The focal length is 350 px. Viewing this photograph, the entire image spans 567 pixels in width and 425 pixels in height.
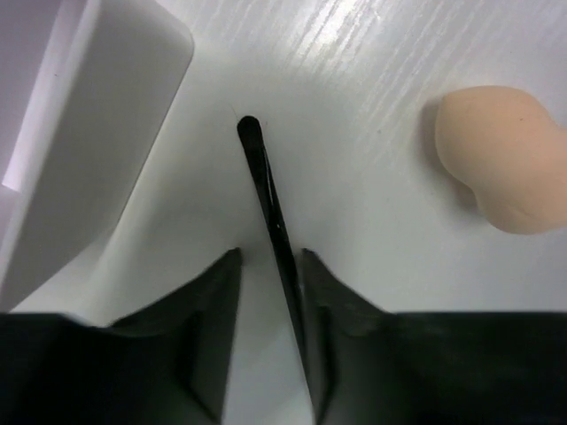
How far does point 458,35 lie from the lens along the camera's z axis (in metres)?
0.121

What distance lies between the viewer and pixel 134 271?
153 millimetres

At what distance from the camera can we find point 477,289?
0.505 ft

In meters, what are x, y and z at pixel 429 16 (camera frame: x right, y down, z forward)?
(0.049, -0.068, 0.119)

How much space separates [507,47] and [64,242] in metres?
0.159

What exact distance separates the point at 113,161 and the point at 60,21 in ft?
0.197

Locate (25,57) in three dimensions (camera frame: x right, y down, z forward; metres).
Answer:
(-0.088, -0.052, 0.116)

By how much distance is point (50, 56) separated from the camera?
0.402 ft

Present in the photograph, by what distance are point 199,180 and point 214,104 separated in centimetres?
3.0

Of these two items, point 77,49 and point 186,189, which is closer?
point 77,49

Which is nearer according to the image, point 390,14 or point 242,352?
point 390,14

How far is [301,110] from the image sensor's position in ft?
0.427

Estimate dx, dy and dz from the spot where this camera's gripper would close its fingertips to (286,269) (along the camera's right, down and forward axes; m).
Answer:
(0.007, 0.006, 0.001)

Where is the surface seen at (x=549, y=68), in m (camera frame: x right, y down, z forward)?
(0.095, -0.052, 0.124)

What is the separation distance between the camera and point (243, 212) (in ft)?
0.471

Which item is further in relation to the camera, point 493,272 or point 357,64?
point 493,272

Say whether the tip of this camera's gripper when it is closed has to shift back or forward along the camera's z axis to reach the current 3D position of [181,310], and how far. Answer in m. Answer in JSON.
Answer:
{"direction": "back", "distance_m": 0.067}

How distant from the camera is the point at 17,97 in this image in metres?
0.122

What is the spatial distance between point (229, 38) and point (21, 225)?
8.9 cm

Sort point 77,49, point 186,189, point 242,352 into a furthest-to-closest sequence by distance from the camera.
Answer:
point 242,352 > point 186,189 > point 77,49

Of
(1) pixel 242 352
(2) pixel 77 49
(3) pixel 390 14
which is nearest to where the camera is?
(2) pixel 77 49

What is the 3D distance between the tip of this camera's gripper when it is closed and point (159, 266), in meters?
0.049

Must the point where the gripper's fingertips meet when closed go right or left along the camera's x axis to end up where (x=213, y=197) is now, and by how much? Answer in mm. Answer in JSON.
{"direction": "left", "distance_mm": 23}

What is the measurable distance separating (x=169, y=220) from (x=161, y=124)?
3.9cm

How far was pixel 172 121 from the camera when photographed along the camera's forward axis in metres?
0.132

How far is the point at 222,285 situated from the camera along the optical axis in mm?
103

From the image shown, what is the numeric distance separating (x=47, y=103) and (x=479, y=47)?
6.26 inches
